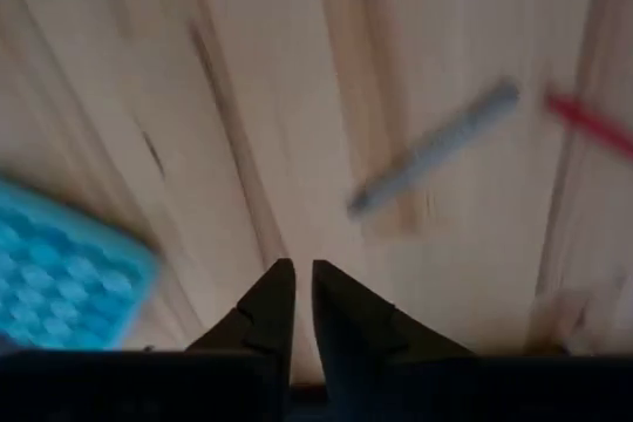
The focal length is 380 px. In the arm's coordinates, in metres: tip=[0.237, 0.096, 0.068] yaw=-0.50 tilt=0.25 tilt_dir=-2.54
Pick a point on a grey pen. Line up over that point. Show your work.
Grey pen: at (435, 147)
Spot straight below the gripper: (317, 158)
Offset right in the picture ≈ 0.053 m
Offset up in the picture ≈ 0.006 m
Picture right, in the arm's axes = (cos(yaw), sin(yaw)) = (cos(-0.50), sin(-0.50)) = (0.878, -0.479)
Picture up, in the arm's axes = (-sin(yaw), cos(yaw)) = (0.479, 0.878)
Move = offset right × picture right + offset up × picture up = 0.053 × (0.878, -0.479) + 0.006 × (0.479, 0.878) = (0.049, -0.020) m
Goal = tip + move = (0.237, 0.096) + (0.049, -0.020) = (0.286, 0.076) m
Length of the move = √(0.049² + (-0.020)²) = 0.053 m
Already lined up (within 0.02 m)? 0.053 ≥ 0.02, so no
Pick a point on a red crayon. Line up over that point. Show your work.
Red crayon: at (600, 128)
Spot straight below the gripper: (317, 158)
Offset right in the picture ≈ 0.123 m
Offset up in the picture ≈ 0.017 m
Picture right, in the arm's axes = (cos(yaw), sin(yaw)) = (cos(-0.50), sin(-0.50)) = (0.878, -0.479)
Picture up, in the arm's axes = (-sin(yaw), cos(yaw)) = (0.479, 0.878)
Move = offset right × picture right + offset up × picture up = 0.123 × (0.878, -0.479) + 0.017 × (0.479, 0.878) = (0.116, -0.044) m
Goal = tip + move = (0.237, 0.096) + (0.116, -0.044) = (0.353, 0.052) m
Length of the move = √(0.116² + (-0.044)²) = 0.124 m
Already lined up (within 0.02 m)? 0.124 ≥ 0.02, so no
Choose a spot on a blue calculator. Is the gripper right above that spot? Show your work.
Blue calculator: at (26, 281)
Spot straight below the gripper: (317, 158)
Offset right in the picture ≈ -0.150 m
Offset up in the picture ≈ -0.063 m
Picture right, in the arm's axes = (cos(yaw), sin(yaw)) = (cos(-0.50), sin(-0.50)) = (0.878, -0.479)
Picture up, in the arm's axes = (-sin(yaw), cos(yaw)) = (0.479, 0.878)
Move = offset right × picture right + offset up × picture up = -0.150 × (0.878, -0.479) + (-0.063) × (0.479, 0.878) = (-0.162, 0.017) m
Goal = tip + move = (0.237, 0.096) + (-0.162, 0.017) = (0.075, 0.113) m
Length of the move = √((-0.162)² + 0.017²) = 0.163 m
Lined up (within 0.02 m)? 0.163 ≥ 0.02, so no
